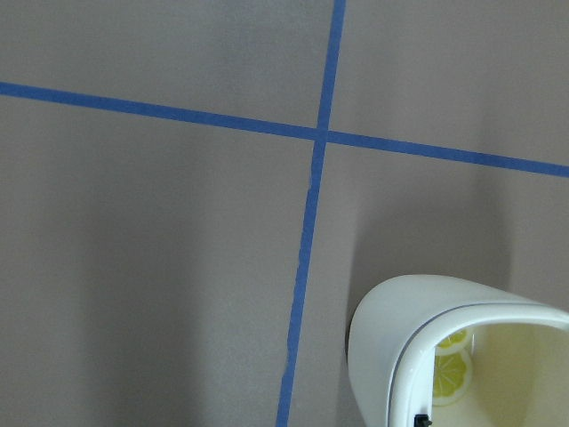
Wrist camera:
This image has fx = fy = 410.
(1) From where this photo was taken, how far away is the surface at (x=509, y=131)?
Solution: 0.360 m.
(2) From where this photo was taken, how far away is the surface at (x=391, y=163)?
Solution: 0.353 m.
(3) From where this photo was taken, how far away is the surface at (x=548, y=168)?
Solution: 0.364 m.
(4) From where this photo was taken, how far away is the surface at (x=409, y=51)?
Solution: 0.351 m.
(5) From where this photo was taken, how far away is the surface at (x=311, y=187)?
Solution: 0.348 m.
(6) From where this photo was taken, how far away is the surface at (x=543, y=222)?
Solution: 0.365 m.
